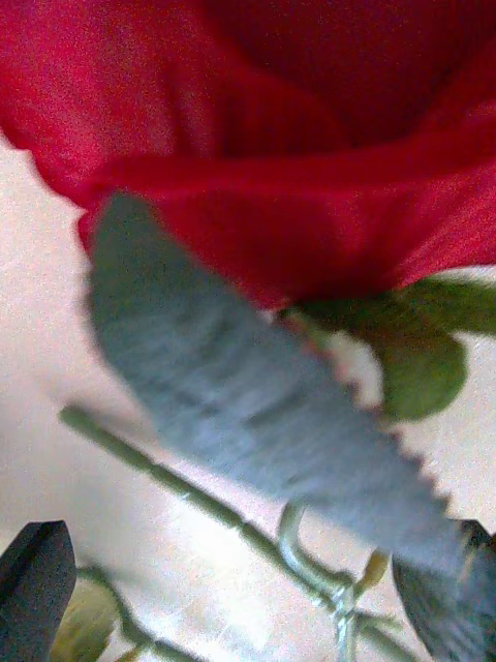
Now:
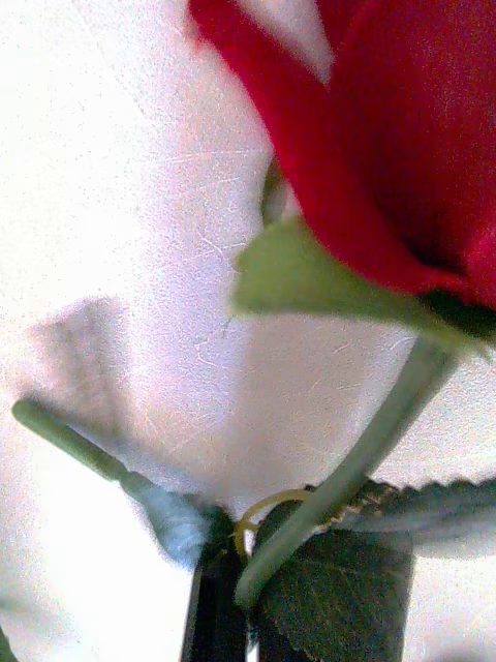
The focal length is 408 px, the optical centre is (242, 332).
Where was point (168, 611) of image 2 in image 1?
[269, 582]
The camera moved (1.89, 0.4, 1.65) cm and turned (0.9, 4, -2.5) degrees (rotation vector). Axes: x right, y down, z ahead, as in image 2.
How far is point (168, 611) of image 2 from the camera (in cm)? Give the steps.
In image 1: (269, 582)
Lens distortion: small
With the camera's turn undone = (269, 582) rotated by (-0.9, -4, 2.5) degrees = (229, 591)
Parallax in x = 229 − 168 = 61 px
Pixels from centre = 229 − 242 = -13 px
Depth = (focal length × move right − pixels from centre × move ahead) / parallax = (408 × 1.89 − (-13) × 1.65) / 61 = (771.12 − (-21.45)) / 61 = 792.57 / 61 = 13.0 cm
